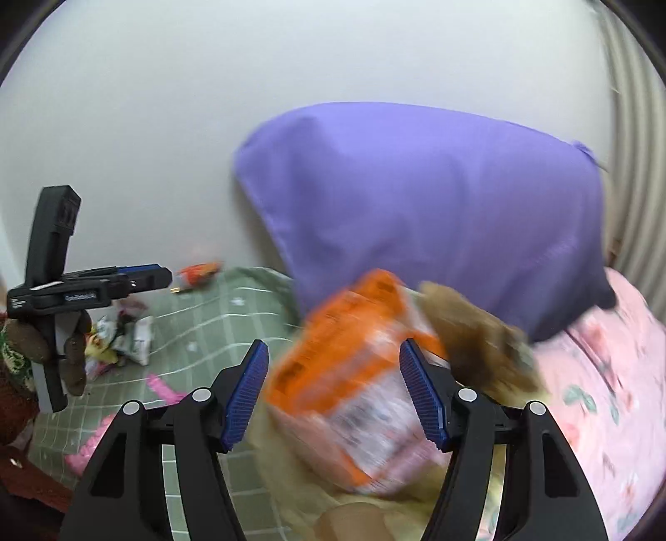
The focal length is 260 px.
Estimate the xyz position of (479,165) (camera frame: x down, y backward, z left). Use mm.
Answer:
(-163, -298, -209)

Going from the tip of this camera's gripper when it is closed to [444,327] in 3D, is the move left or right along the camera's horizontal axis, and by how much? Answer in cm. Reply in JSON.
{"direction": "right", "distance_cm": 8.6}

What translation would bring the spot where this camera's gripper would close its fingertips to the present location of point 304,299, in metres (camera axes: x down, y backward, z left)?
(-0.010, -0.205, 0.039)

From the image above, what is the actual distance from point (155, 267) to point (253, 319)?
0.616ft

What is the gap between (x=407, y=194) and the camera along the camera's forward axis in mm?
289

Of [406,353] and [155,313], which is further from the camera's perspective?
[155,313]

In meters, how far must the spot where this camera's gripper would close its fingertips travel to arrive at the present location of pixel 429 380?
0.06

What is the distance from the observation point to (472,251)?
322mm

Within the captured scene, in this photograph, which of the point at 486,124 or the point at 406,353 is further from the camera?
the point at 486,124

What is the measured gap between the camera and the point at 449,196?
11.59 inches

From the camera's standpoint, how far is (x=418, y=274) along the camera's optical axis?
12.54 inches

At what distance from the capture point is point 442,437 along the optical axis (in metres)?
0.06

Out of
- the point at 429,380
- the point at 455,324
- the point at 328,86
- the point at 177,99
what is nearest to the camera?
the point at 429,380

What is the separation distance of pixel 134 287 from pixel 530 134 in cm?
74.1

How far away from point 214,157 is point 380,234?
0.26 meters

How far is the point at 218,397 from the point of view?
0.07 meters

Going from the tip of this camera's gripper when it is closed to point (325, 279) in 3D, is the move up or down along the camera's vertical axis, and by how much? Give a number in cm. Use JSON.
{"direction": "up", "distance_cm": 3.6}

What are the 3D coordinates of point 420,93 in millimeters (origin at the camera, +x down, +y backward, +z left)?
(-323, -341, -152)

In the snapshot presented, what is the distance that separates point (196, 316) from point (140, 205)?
202 millimetres

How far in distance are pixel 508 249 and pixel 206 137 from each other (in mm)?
509

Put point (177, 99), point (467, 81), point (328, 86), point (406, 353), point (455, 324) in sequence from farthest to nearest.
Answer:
point (467, 81)
point (328, 86)
point (177, 99)
point (455, 324)
point (406, 353)

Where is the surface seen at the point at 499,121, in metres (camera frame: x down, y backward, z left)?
(-0.325, -0.369, -0.342)

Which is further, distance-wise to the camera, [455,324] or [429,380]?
[455,324]

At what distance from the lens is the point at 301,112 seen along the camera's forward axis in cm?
28.8

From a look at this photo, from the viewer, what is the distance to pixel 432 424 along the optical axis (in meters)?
0.07

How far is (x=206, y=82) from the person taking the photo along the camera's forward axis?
24.8cm

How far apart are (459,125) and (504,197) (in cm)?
13.4
